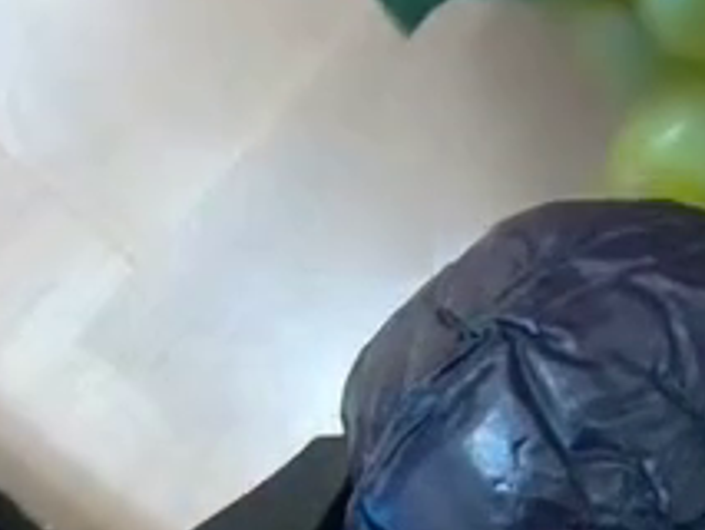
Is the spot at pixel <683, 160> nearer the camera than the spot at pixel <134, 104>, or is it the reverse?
the spot at pixel <683, 160>
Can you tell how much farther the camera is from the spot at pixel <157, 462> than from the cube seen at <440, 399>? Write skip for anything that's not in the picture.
skip
